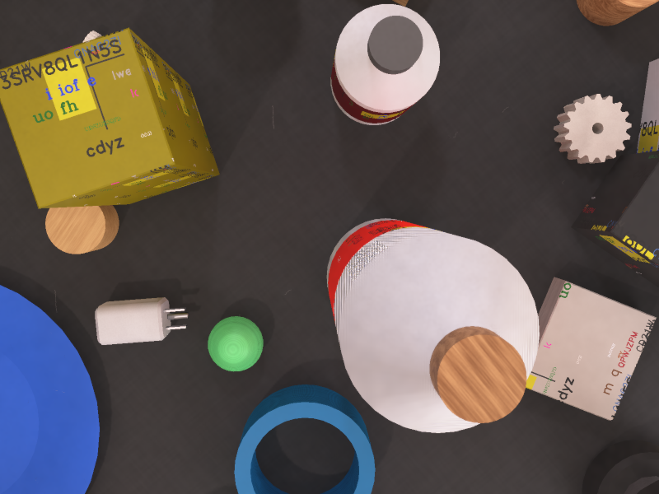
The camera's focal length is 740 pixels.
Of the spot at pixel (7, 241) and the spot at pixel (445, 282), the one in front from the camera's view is the spot at pixel (445, 282).
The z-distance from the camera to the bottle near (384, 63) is 40.8cm.
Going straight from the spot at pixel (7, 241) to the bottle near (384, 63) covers 31.7cm.
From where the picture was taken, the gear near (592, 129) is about 55.0cm away.
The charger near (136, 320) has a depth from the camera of 51.8cm.
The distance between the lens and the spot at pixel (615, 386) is 53.9cm.
